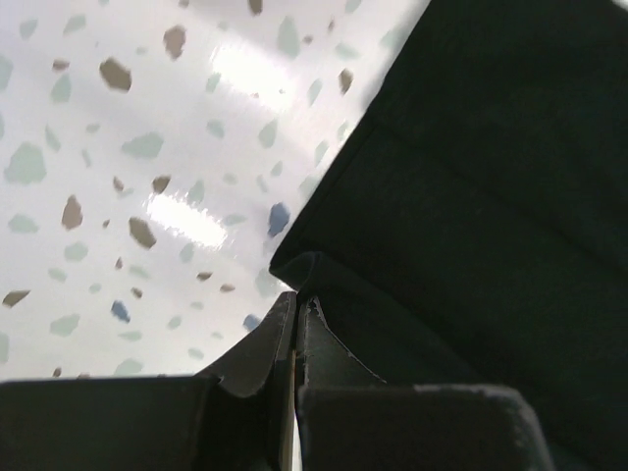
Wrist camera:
Pixel (452, 141) is at a depth of 23cm.
From the viewpoint of this photo, pixel (129, 332) is 25cm away.
distance from pixel (256, 231) to pixel (19, 283) is roughly 16cm
Seen from the camera, pixel (311, 409) lies at a depth of 3cm.
Pixel (24, 188) lies at roughly 23cm from the camera.
The distance from the camera to pixel (19, 283) comes out to 24cm.
The nearer to the camera, of pixel (256, 231) and pixel (205, 398), is pixel (205, 398).
The distance separating pixel (311, 409) and pixel (205, 398) is roughly 1cm.
